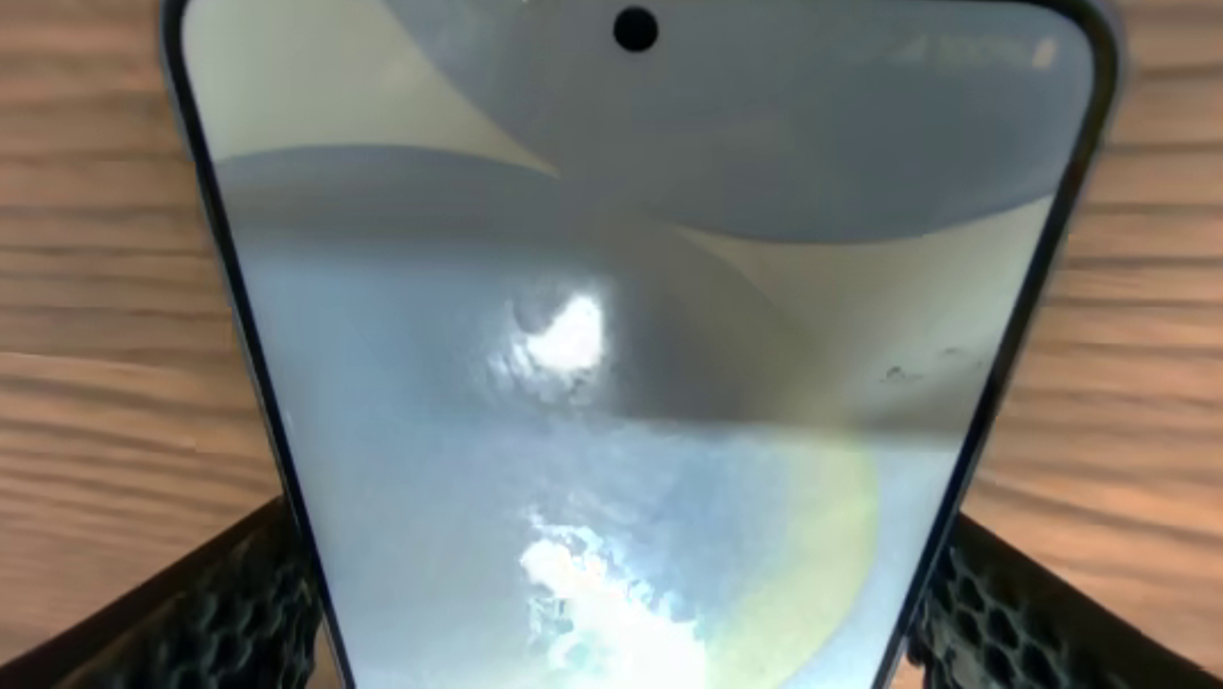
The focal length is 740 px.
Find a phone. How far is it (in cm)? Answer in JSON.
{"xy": [639, 198], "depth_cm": 6.1}
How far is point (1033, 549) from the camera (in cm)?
12.0
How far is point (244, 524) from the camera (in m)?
0.080
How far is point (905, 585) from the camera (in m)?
0.085
